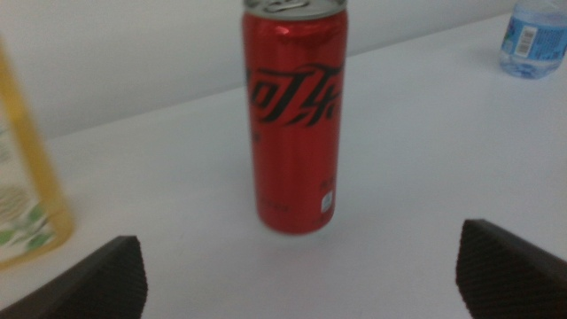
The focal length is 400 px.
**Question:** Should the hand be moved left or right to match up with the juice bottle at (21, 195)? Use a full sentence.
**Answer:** To bring the tool in line with the juice bottle at (21, 195), nudge it left.

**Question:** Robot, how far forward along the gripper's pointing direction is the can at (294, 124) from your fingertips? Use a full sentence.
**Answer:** The can at (294, 124) lies ahead of the gripper tips, along the gripper axis, by 109 millimeters.

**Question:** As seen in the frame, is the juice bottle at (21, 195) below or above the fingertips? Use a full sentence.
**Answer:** The juice bottle at (21, 195) appears above the fingertips in the frame.

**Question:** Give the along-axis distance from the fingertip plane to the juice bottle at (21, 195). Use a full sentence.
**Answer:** Only counting the approach direction, the juice bottle at (21, 195) is forward of the fingertip plane by 120 millimeters.

